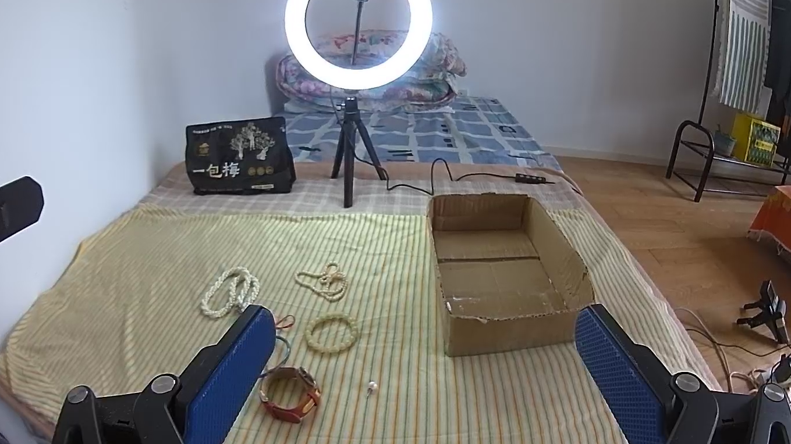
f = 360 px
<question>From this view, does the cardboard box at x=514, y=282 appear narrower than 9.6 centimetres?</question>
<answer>No</answer>
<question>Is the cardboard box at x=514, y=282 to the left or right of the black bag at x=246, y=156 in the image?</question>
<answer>Right</answer>
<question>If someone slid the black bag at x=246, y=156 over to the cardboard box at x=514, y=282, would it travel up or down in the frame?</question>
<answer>Down</answer>
